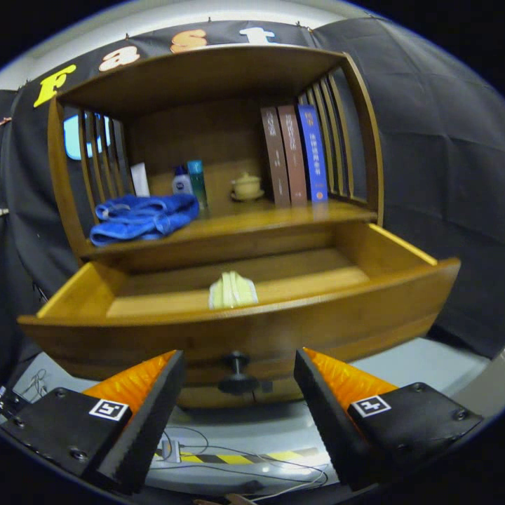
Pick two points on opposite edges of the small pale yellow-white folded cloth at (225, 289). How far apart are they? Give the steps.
Physical size: about 7.3 cm
Edges: (209, 292), (254, 286)
Size in pixels = sqrt((254 - 209)^2 + (292 - 286)^2) = 45 px
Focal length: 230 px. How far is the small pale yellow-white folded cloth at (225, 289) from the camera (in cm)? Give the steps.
Distance from the camera = focal length * physical size / size in pixels = 230 * 7.3 / 45 = 37.3 cm
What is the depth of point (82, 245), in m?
0.347
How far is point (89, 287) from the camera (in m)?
0.325
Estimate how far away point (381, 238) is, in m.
0.298
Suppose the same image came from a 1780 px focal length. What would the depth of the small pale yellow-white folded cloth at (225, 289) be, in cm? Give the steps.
Distance from the camera = focal length * physical size / size in pixels = 1780 * 7.3 / 45 = 288.8 cm
